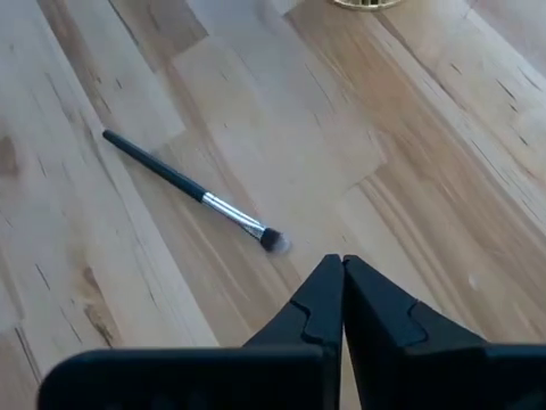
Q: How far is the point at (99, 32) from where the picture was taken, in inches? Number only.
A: 10.3
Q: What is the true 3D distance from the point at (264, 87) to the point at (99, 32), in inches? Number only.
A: 5.1
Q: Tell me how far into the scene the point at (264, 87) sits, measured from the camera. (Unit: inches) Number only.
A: 8.7
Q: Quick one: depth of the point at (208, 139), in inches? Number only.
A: 8.7
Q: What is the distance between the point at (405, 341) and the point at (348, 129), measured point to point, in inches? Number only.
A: 6.3
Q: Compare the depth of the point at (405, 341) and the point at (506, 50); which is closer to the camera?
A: point at (405, 341)
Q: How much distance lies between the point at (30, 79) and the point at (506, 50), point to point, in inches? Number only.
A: 11.9
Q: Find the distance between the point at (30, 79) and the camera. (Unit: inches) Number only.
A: 10.5
